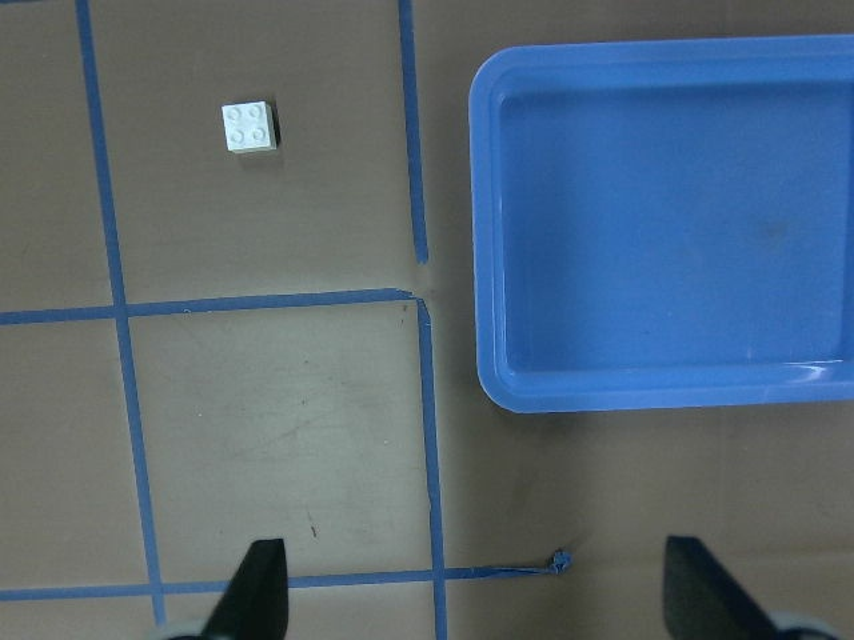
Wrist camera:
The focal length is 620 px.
Question: left or right: which way does the block at 247,120 go to reach the blue tray at 662,192?
Answer: Right.

Question: Is the block at 247,120 less than 0.9 in wide from edge to edge? Reply YES or NO.
Answer: NO.

